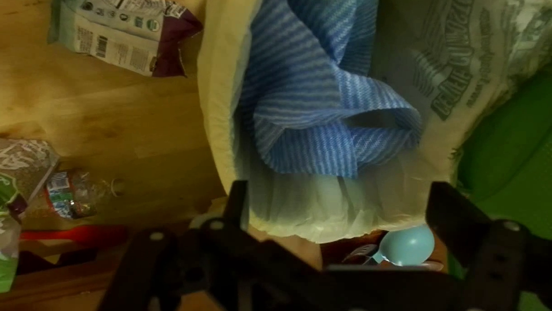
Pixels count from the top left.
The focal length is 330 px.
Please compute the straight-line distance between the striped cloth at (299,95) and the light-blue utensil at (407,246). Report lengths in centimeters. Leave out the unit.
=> 29.0
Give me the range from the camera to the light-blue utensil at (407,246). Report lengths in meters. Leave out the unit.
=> 0.423
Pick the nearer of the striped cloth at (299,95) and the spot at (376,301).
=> spot at (376,301)
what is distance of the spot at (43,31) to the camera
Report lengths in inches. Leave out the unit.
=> 14.1
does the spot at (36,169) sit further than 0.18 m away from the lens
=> yes
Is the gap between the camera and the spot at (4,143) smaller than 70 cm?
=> yes
